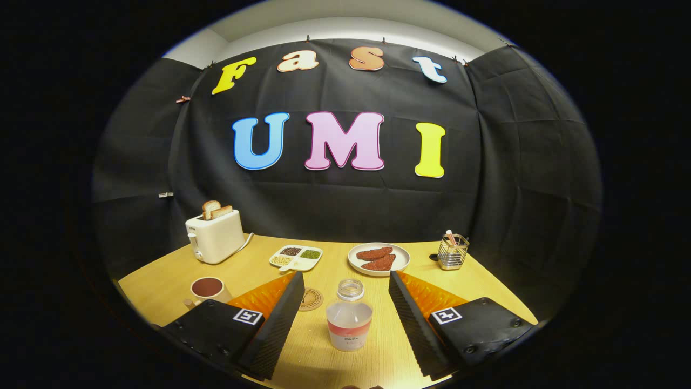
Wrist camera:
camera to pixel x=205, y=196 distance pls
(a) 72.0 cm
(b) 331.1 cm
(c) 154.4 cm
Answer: a
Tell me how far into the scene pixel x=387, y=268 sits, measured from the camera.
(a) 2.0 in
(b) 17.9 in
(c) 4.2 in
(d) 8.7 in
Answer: b
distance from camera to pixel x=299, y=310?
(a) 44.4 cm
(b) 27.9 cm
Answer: b
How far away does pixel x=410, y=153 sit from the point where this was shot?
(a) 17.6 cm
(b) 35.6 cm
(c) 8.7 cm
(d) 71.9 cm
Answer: d
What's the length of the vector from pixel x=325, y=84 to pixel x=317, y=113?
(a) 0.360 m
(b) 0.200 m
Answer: b
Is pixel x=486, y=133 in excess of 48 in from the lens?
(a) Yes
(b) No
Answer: b
